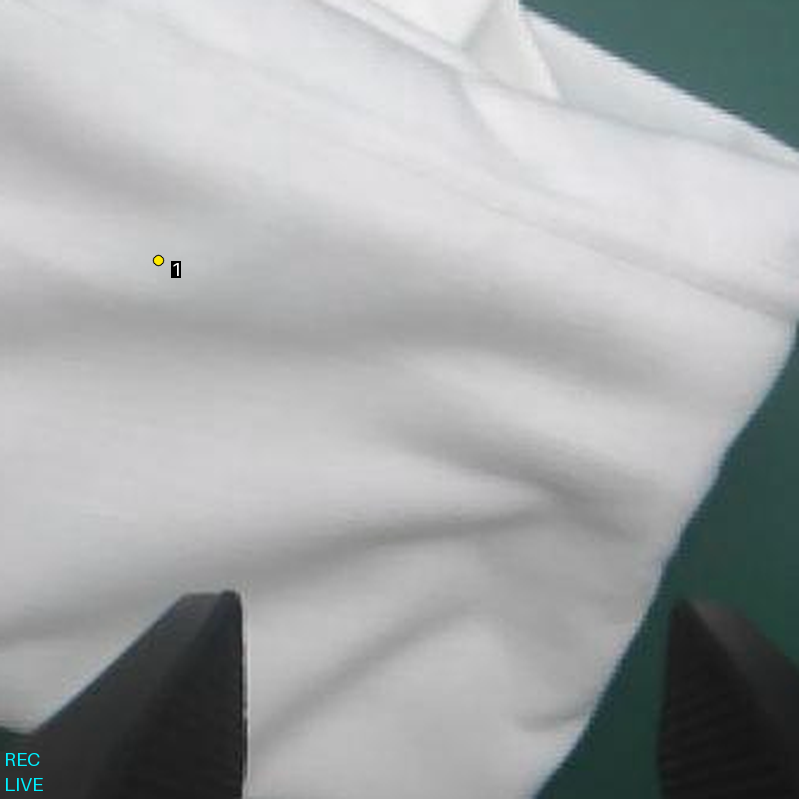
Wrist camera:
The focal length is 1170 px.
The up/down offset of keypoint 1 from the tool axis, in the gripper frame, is 1.8cm up.
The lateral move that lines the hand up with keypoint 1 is 5.2cm left.
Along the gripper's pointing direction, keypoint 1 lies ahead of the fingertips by 10.0cm.
